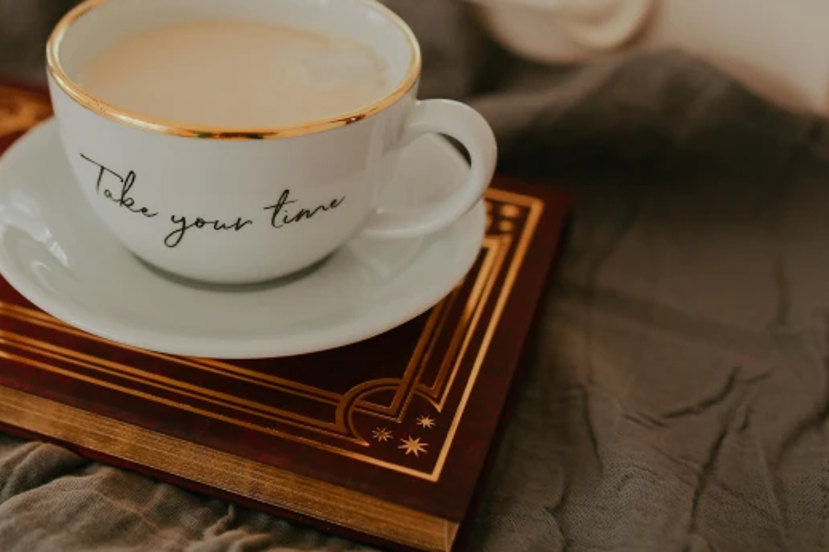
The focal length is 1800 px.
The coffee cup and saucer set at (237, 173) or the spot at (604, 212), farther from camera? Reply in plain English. Between the coffee cup and saucer set at (237, 173) and the spot at (604, 212), the more distant from the lens is the spot at (604, 212).
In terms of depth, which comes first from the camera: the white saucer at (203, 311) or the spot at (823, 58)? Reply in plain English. Of the spot at (823, 58) and the white saucer at (203, 311), the one nearer the lens is the white saucer at (203, 311).
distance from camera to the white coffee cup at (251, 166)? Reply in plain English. The distance from the camera to the white coffee cup at (251, 166) is 480 millimetres.
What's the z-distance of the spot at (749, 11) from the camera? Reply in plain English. The depth of the spot at (749, 11) is 609 millimetres.
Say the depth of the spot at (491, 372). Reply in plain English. The camera is separated from the spot at (491, 372) by 504 millimetres.
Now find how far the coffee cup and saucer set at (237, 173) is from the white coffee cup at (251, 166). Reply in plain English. The actual distance between the white coffee cup at (251, 166) and the coffee cup and saucer set at (237, 173) is close to 4 millimetres.
